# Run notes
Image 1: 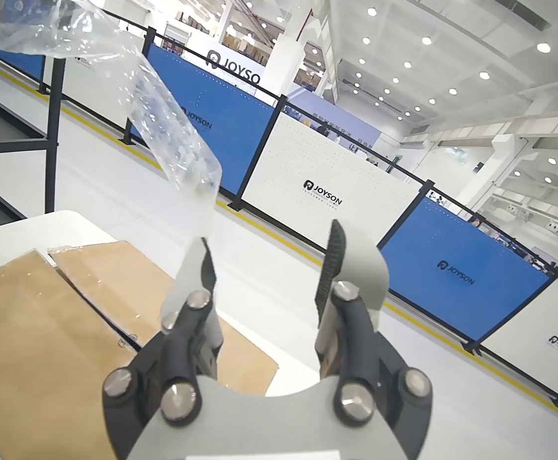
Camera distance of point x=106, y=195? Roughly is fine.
roughly 1.7 metres
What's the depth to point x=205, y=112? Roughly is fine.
roughly 2.4 metres
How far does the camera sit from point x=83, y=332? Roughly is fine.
roughly 0.2 metres
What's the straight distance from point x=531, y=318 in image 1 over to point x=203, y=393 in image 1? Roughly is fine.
roughly 3.4 metres
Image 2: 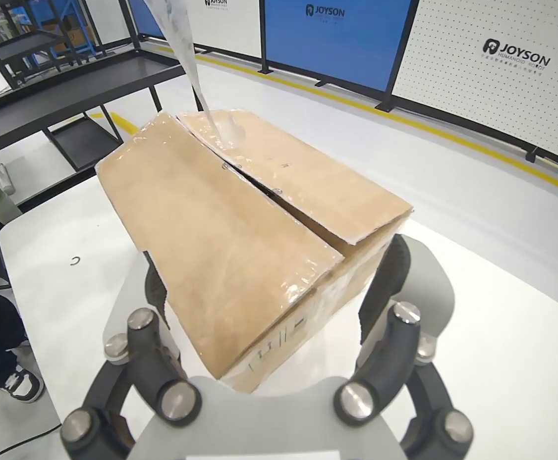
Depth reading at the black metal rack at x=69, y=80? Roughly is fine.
roughly 0.7 metres
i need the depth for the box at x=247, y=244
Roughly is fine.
roughly 0.2 metres
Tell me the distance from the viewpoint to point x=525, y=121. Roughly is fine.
roughly 1.6 metres
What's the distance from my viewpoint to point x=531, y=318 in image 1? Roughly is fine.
roughly 2.2 metres
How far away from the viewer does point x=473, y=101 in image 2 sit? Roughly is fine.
roughly 1.7 metres
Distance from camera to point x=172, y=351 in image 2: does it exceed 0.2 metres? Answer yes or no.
no
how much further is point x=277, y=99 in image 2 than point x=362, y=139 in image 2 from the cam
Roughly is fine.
roughly 0.5 metres
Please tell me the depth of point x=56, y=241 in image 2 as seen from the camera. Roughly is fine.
roughly 0.4 metres
